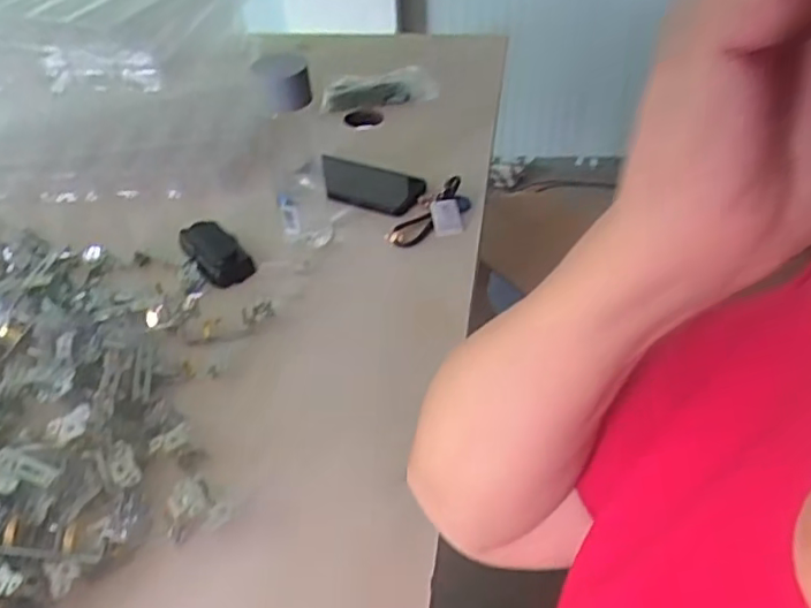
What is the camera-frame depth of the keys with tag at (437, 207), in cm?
77.6
